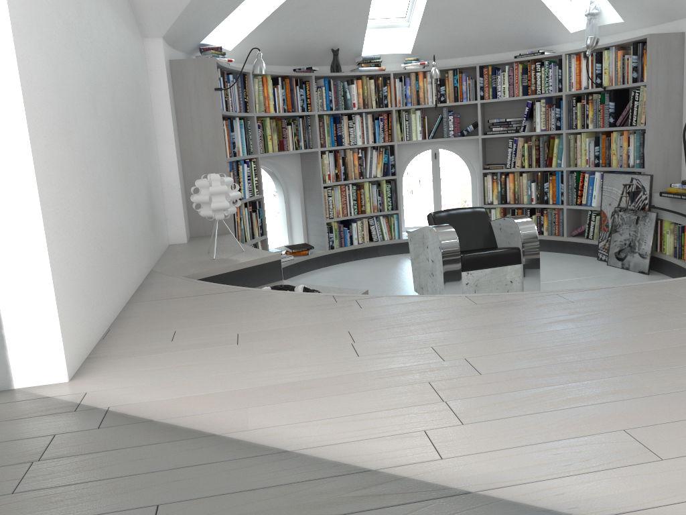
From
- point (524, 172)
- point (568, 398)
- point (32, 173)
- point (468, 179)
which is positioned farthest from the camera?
point (468, 179)

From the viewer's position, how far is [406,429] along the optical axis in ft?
4.67

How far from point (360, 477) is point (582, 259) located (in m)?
5.26

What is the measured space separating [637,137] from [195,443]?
5.19 metres

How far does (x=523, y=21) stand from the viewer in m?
6.09

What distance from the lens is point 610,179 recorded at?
5.65 m

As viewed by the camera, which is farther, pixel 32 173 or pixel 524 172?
pixel 524 172

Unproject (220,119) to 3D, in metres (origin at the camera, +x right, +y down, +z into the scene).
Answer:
(-0.95, -0.93, 4.60)

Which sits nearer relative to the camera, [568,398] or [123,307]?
[568,398]

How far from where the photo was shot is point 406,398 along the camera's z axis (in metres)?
1.59

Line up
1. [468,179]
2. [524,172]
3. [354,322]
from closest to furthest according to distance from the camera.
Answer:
[354,322] < [524,172] < [468,179]

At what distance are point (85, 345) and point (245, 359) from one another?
23.7 inches

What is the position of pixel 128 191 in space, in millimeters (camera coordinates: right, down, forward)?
(-1126, -253, 3113)

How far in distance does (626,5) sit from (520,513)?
546 centimetres

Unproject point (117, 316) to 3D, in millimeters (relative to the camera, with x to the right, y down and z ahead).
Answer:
(-986, 334, 2598)

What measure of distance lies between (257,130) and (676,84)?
12.4ft

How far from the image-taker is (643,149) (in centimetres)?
536

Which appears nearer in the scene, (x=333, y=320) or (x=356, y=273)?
(x=333, y=320)

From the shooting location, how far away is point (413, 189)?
105 feet

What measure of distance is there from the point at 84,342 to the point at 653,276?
185 inches

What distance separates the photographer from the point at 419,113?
666cm

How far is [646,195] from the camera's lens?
207 inches

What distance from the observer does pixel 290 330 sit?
2230mm
